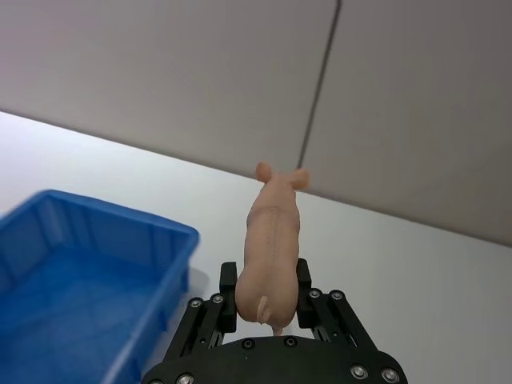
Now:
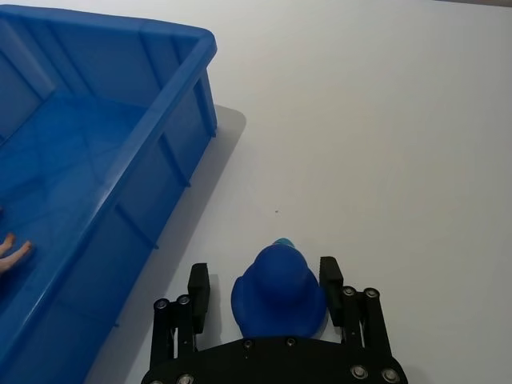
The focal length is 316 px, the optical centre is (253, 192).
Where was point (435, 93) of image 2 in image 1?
[334, 270]
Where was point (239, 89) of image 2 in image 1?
[205, 255]
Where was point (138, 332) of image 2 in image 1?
out of view
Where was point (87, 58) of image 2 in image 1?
[103, 229]
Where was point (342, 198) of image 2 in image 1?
hidden
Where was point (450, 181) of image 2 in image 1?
hidden
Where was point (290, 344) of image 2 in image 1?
on the gripper
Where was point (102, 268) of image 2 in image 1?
out of view
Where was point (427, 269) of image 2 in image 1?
out of view
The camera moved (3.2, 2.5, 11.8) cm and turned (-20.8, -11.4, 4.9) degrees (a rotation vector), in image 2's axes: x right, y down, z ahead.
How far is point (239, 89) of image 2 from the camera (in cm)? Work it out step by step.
Match in image 1: (205, 255)
Lens distortion: small
Corrected for the turn = (205, 255) rotated by (20.8, 11.4, -4.9) degrees = (270, 140)
Disparity in y = 140 - 89 = 51 px
Pixels from centre = 140 - 192 = -52 px
Depth = (focal length · move down - pixels from centre · move ahead) / disparity = (316 · 2.5 - (-52) · 11.8) / 51 = (790 - (-613.6)) / 51 = 1403.6 / 51 = 27.5 cm
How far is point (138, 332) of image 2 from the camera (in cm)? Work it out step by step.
Match in image 1: out of view, so can't triangulate
Depth by eye ≈ 16.9 cm
